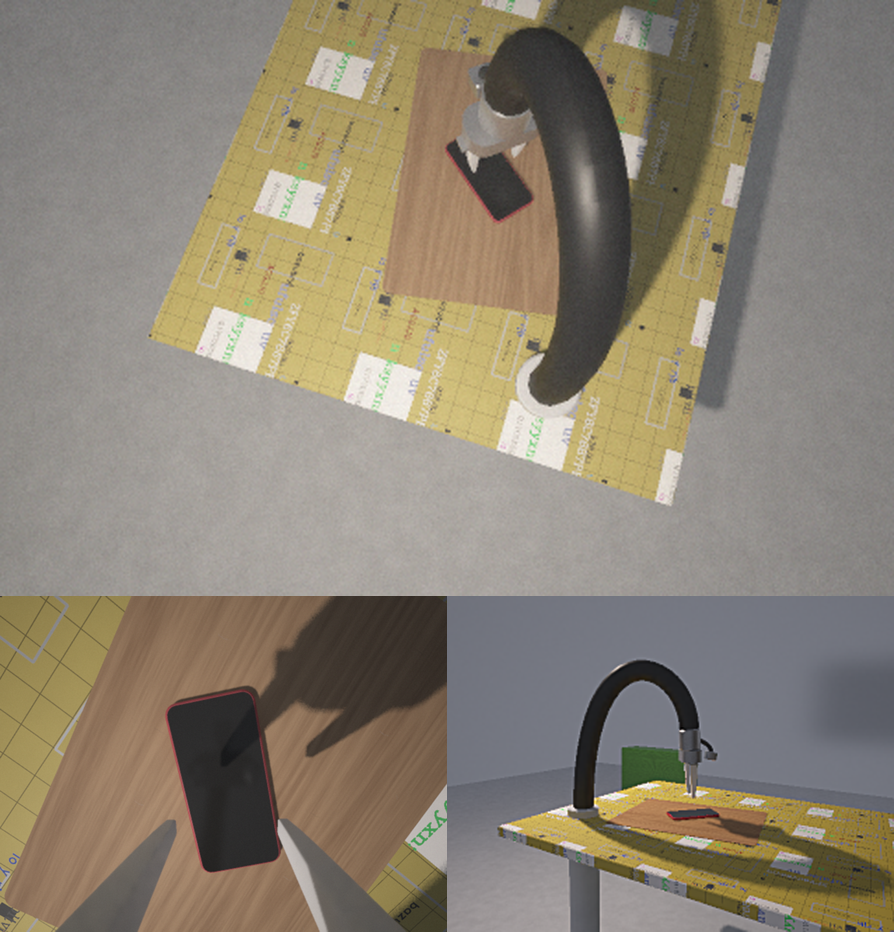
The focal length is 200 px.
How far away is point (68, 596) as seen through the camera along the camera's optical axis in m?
0.15

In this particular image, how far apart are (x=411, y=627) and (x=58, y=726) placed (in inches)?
11.49

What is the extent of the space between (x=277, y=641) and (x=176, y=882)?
226 mm

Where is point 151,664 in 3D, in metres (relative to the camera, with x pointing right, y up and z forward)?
(-0.056, 0.078, 0.157)

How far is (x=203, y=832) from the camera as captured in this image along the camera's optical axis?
0.558ft

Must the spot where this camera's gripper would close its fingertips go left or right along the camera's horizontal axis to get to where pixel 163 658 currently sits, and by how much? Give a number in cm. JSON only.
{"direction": "left", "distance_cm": 4.9}

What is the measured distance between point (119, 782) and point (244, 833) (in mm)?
116

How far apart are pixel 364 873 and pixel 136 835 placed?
214 mm

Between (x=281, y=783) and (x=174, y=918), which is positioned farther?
(x=174, y=918)

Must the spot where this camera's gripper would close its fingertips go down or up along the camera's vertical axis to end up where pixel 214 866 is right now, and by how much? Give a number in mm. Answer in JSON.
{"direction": "down", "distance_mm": 54}

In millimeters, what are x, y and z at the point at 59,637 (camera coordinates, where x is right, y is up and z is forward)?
(-128, 99, 155)

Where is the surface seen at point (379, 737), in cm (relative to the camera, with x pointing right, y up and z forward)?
(13.0, 2.2, 16.6)

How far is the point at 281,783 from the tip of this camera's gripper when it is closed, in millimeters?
78

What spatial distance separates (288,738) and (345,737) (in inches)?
1.88

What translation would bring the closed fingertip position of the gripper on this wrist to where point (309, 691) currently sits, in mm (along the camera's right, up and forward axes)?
(67, 94, 46)

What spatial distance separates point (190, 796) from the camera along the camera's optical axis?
0.541ft

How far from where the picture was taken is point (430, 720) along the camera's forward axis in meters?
0.16

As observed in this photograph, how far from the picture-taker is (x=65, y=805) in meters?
0.17

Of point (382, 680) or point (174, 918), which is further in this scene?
point (174, 918)

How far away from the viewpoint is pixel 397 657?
15.6cm

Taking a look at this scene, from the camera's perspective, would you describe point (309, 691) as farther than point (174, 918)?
No

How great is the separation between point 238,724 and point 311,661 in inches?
2.98

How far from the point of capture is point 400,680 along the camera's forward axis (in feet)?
0.52

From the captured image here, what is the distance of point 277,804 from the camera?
175 millimetres

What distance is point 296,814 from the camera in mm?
176
